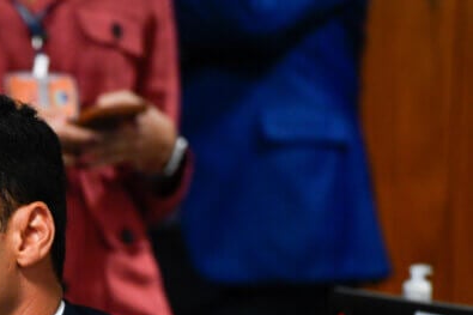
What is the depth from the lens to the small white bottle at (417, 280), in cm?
702.3
